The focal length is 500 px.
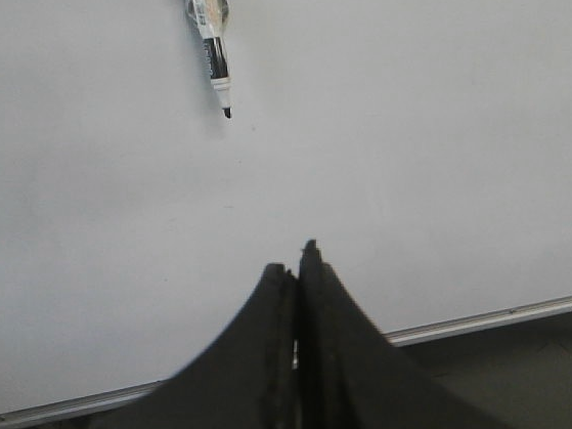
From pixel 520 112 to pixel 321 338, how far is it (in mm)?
416

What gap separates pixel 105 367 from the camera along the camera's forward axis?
0.464 metres

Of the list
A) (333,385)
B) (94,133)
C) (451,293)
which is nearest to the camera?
(333,385)

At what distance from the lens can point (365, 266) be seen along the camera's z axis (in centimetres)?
46.8

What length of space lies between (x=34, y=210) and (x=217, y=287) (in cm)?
16.0

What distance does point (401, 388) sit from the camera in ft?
0.228

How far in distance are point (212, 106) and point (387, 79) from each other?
0.477 feet

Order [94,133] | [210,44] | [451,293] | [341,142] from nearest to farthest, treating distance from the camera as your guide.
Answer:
[210,44]
[94,133]
[341,142]
[451,293]

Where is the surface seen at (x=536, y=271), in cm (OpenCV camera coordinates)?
(24.8, 5.6, 49.7)

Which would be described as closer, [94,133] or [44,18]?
[44,18]

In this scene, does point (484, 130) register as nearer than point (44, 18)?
No

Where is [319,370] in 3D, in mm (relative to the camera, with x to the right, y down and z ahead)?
(6, 25, 84)

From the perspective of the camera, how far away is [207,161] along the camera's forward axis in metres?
0.411

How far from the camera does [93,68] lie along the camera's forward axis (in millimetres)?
373

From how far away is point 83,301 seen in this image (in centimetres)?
43.8

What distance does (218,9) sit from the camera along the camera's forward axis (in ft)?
1.154

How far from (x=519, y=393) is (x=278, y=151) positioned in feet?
3.310

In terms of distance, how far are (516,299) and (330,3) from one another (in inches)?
13.41

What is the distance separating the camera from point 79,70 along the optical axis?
1.221 ft

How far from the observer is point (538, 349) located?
1.209 meters

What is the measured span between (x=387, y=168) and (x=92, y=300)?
27.7 centimetres

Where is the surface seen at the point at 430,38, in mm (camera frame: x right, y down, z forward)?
(118, -144, 401)
